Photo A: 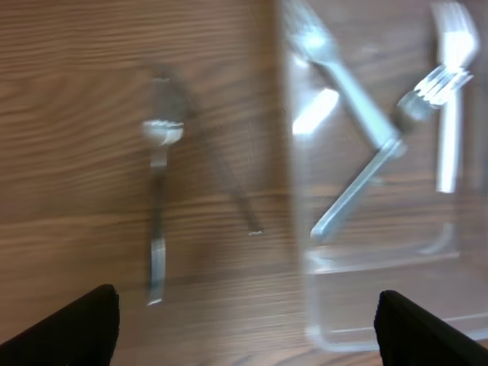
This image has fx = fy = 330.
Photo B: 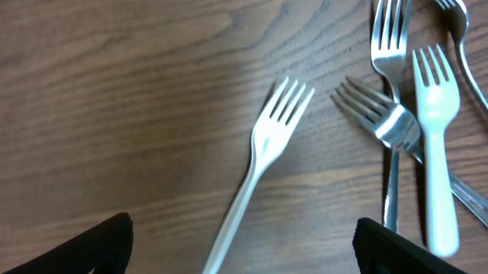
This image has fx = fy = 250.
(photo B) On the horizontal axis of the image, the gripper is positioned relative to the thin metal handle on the left.
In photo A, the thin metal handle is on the right.
